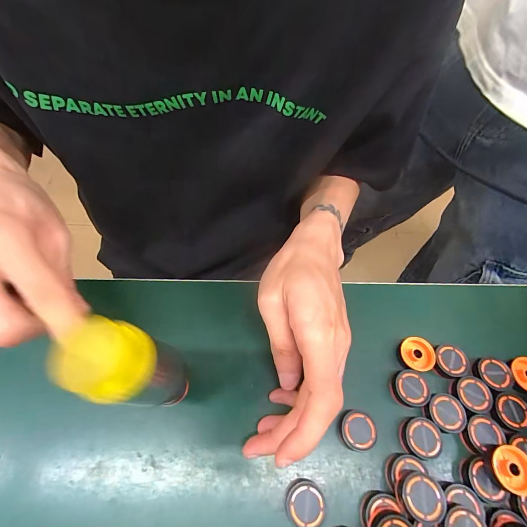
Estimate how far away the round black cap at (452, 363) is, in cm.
23.1
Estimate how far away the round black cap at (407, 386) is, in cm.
22.4
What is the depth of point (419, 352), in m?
0.230
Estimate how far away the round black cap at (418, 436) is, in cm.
20.7
